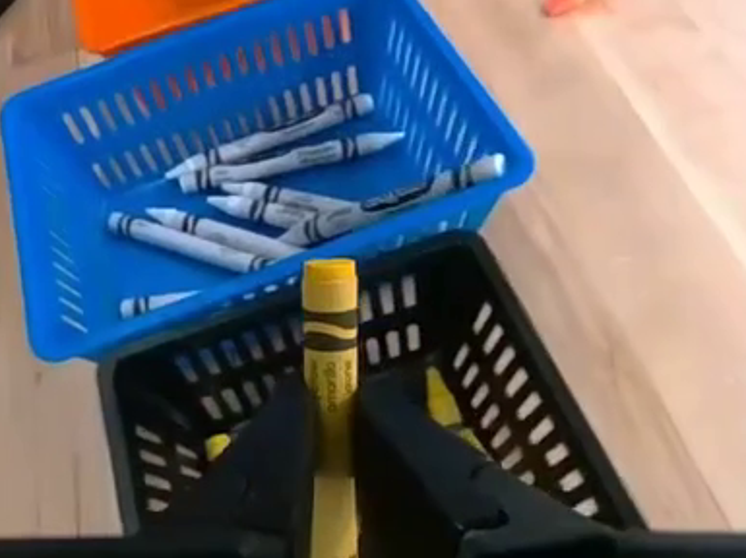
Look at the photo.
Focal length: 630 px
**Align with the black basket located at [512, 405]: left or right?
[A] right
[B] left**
[A] right

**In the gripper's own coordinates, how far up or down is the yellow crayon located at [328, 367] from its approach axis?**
1.0 cm up

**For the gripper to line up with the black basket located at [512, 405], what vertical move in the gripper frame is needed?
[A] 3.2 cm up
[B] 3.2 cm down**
[B] 3.2 cm down

